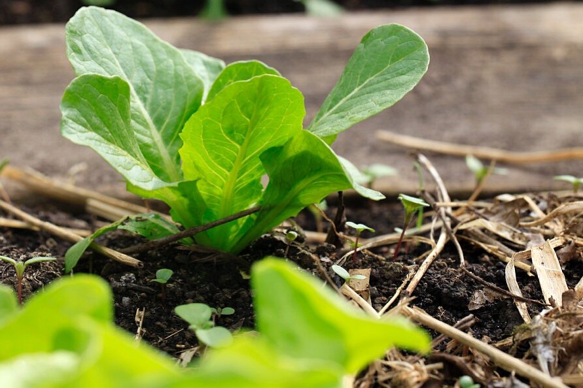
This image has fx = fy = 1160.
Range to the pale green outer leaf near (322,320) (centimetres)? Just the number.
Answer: 31.8
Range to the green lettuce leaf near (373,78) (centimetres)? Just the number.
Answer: 43.8
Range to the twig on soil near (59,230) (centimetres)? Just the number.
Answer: 49.9
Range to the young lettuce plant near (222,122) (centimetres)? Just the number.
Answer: 41.1
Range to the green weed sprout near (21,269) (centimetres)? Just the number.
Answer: 41.2
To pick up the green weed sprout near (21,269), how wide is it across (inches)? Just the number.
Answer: 0.7
